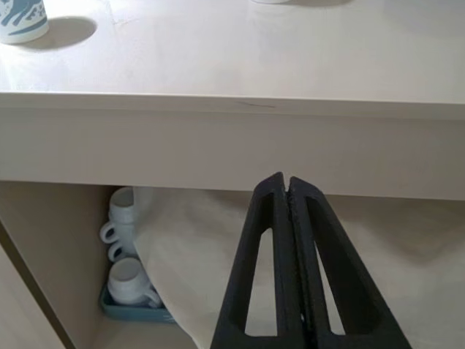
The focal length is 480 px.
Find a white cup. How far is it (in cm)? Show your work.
Position in the image: (132, 291)
Edges: (116, 262), (139, 305)
Apparent size = √((139 - 116)² + (305 - 262)²) = 49 px
True size ≈ 7.8 cm
Distance from the camera = focal length × true size / apparent size = 480 × 7.8 / 49 = 76.4 cm
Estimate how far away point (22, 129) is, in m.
0.420
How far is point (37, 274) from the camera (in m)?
0.594
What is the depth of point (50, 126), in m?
0.413
